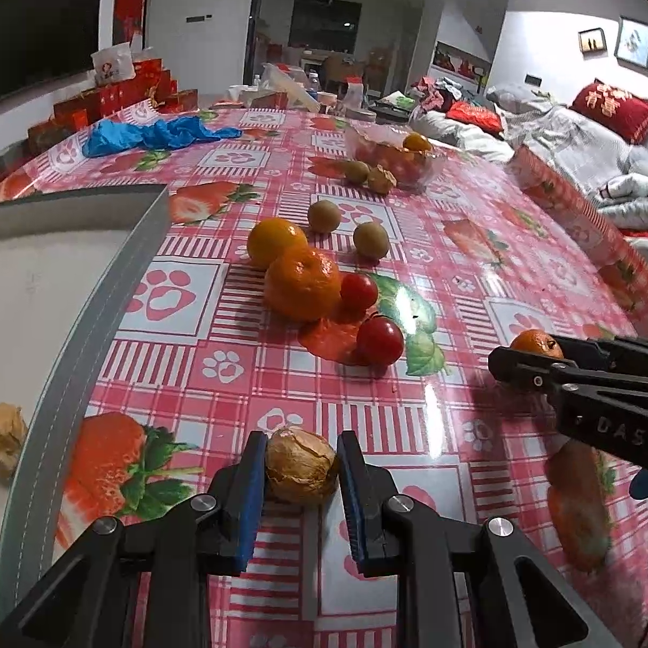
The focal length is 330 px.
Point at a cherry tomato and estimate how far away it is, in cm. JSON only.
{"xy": [378, 336], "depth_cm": 15.3}
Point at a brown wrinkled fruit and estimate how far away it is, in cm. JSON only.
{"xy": [301, 469], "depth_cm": 10.3}
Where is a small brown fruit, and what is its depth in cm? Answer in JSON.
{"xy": [325, 216], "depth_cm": 22.2}
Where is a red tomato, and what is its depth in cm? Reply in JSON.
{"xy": [357, 288], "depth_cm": 17.6}
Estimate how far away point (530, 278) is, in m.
0.253
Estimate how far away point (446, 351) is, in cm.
17.8
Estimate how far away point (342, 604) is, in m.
0.095
